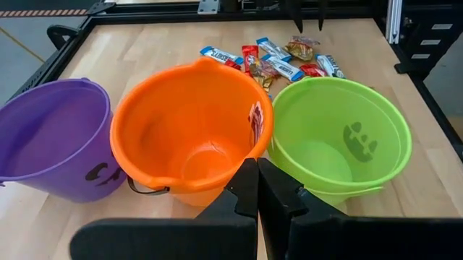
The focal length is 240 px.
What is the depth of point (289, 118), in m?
0.321
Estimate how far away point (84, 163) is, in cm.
26.0
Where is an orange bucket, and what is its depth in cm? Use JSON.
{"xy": [192, 133], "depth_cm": 35.7}
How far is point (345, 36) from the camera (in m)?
0.543
